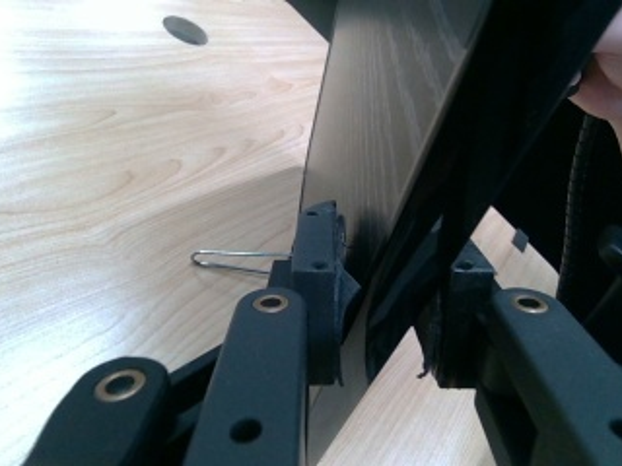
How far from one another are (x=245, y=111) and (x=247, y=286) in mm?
206

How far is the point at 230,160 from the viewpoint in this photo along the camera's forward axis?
0.375m

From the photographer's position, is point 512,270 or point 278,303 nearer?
point 278,303

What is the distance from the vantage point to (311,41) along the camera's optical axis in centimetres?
61.4

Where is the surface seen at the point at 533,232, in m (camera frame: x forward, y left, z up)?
(0.603, -0.327, 0.001)

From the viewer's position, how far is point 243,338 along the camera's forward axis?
67mm

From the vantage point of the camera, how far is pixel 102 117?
33.3 cm

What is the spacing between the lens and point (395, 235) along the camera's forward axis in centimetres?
7.6

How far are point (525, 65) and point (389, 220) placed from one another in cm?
3.5

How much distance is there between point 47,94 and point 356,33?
0.256 metres

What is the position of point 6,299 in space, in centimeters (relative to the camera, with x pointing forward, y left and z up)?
(22.6, 15.9, -3.5)

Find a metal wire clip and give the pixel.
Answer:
(234, 259)

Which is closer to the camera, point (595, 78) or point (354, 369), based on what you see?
point (354, 369)

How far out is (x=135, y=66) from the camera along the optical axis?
390 mm

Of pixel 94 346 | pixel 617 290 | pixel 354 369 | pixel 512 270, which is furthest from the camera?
pixel 512 270

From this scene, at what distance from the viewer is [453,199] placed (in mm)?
68

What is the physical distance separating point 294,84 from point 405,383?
0.365 meters

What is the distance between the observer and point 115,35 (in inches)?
15.89
